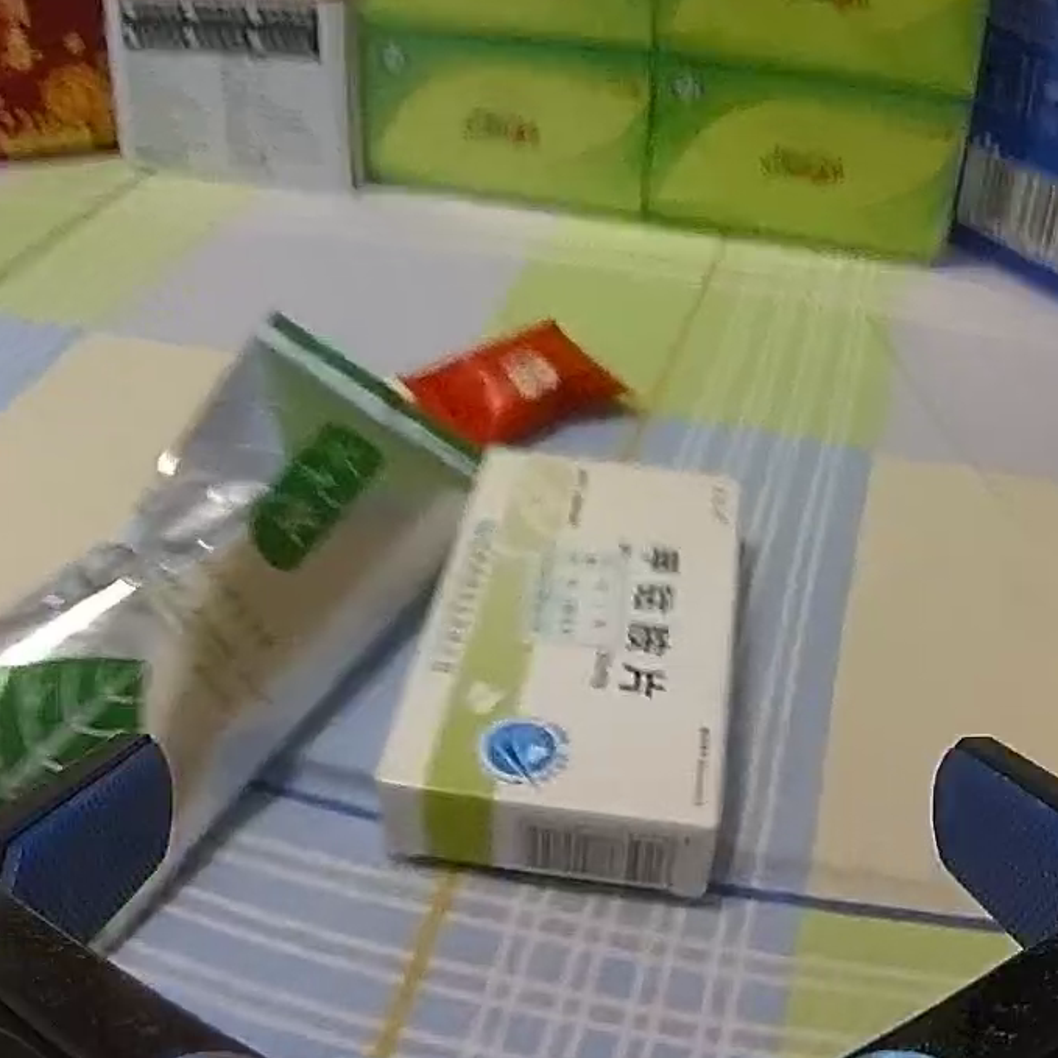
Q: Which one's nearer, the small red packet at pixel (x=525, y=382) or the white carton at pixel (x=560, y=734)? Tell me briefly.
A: That would be the white carton.
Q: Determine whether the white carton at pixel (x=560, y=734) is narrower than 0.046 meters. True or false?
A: False
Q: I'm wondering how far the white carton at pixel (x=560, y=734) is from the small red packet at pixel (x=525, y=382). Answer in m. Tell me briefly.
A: That's roughly 0.150 meters.
